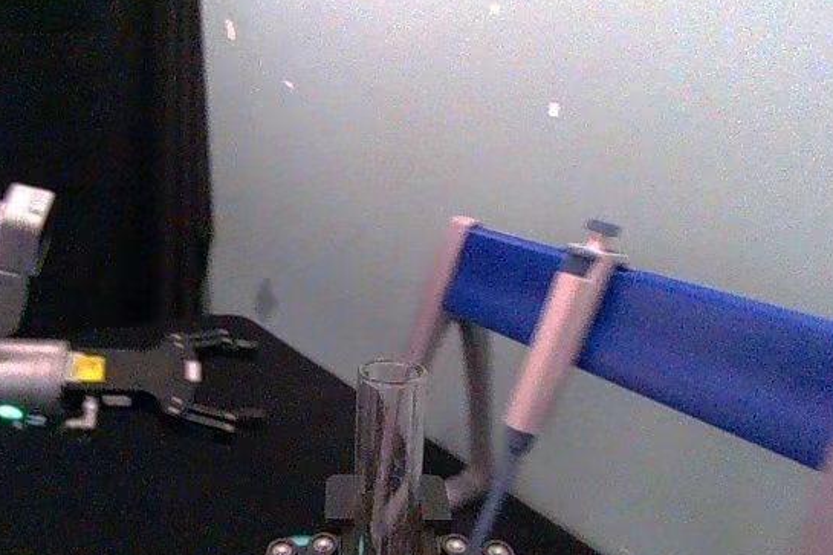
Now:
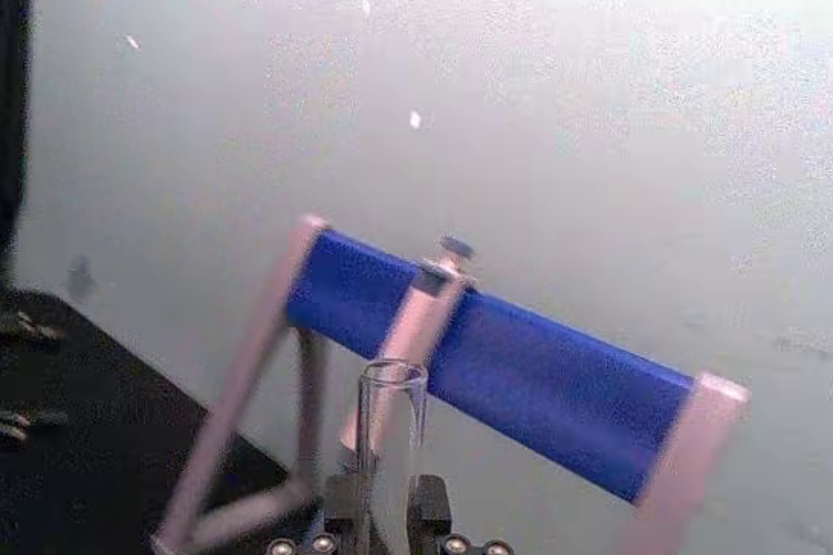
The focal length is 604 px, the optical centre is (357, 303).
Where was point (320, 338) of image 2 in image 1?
[479, 329]
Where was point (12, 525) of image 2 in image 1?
[230, 507]
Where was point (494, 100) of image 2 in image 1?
[632, 76]
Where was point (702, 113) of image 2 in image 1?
out of view
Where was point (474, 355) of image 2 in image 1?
[629, 330]
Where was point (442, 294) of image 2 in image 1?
[591, 274]
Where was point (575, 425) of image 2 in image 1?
[742, 391]
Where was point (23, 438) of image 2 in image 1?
[232, 430]
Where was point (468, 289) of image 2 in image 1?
[618, 267]
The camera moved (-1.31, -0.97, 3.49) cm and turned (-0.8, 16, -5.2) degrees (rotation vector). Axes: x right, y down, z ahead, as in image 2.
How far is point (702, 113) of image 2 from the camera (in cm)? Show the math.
In image 1: out of view, so can't triangulate
Depth by eye ≈ 37.2 cm
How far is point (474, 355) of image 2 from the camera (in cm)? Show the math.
In image 1: (629, 330)
Lens distortion: small
With the camera's turn undone = (629, 330) rotated by (0.8, -16, 5.2) degrees = (442, 335)
Parallax in x = 442 − 474 = -32 px
Pixels from centre = 442 − 357 = 85 px
Depth = (focal length × move right − pixels from centre × move ahead) ÷ parallax = (604 × (-1.31) − 85 × 3.49) ÷ (-32) = (-791.24 − 296.65) ÷ (-32) = -1087.89 ÷ (-32) = 34.0 cm
